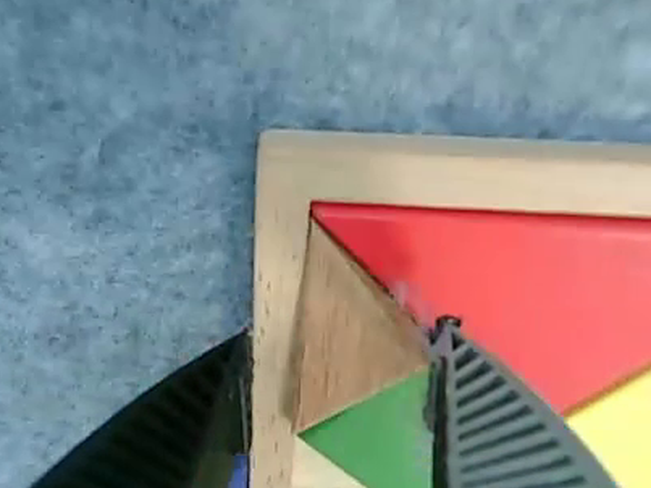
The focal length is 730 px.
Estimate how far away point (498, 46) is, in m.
0.118
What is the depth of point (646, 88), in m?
0.121
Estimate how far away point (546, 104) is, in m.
0.123
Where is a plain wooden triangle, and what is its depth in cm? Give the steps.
Position in the image: (359, 344)
Endpoints: (298, 326), (417, 326)
Apparent span = 417 - 298 = 119 px
Actual span ≈ 2.2 cm
Distance = focal length * actual span / apparent span = 730 * 2.2 / 119 = 13.5 cm
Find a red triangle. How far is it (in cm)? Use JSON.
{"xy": [580, 301], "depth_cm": 13.2}
